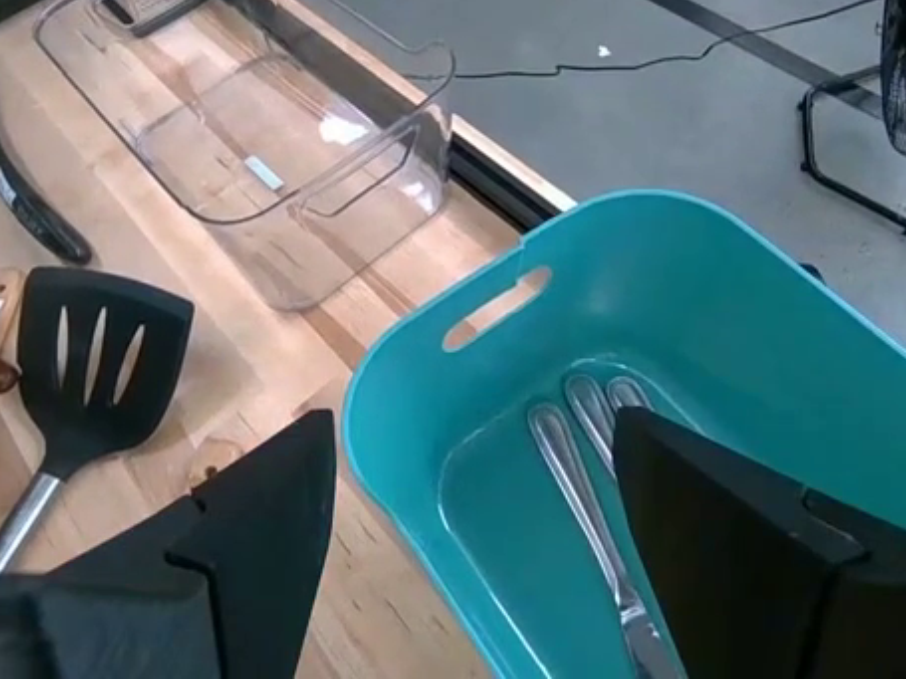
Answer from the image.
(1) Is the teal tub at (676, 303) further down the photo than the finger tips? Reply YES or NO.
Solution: NO.
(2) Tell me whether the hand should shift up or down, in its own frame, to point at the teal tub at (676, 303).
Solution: down
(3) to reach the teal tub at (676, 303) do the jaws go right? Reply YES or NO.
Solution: YES.
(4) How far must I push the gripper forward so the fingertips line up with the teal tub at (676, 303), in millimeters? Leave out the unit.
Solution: 204
